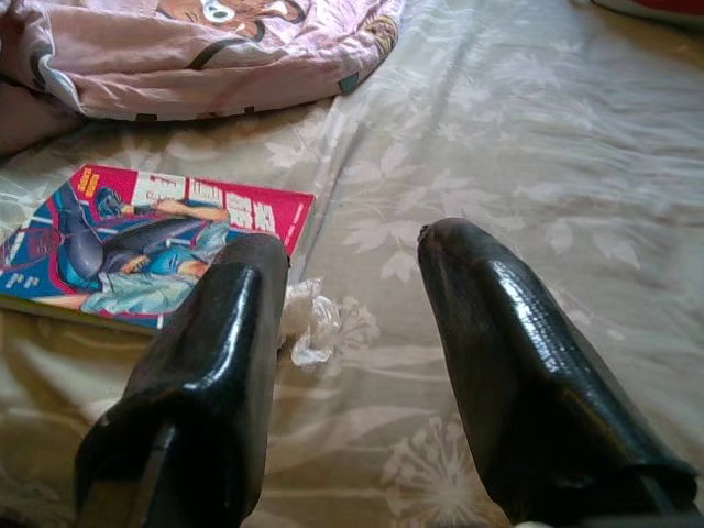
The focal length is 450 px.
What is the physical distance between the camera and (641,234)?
360mm

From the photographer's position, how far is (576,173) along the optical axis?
0.42 m

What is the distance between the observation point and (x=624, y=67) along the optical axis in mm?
568

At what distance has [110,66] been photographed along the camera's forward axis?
411 millimetres

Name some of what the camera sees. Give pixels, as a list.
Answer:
- small crumpled clear scrap [308, 319]

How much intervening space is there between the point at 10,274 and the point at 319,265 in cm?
20.9

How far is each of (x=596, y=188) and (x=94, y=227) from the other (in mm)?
427

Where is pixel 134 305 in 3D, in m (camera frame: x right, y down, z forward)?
(-0.140, 0.029, 0.287)

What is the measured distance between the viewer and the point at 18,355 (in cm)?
27.7

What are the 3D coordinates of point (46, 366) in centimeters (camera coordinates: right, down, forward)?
(-18.8, 6.5, 27.3)

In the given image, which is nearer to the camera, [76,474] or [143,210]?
[76,474]

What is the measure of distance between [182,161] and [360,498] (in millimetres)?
323

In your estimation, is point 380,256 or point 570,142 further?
point 570,142

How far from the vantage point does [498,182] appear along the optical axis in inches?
15.97

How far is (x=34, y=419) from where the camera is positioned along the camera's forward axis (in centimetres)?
26.4

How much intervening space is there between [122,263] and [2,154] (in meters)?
0.21

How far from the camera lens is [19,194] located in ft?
1.21

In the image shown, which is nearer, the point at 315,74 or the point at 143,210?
the point at 143,210
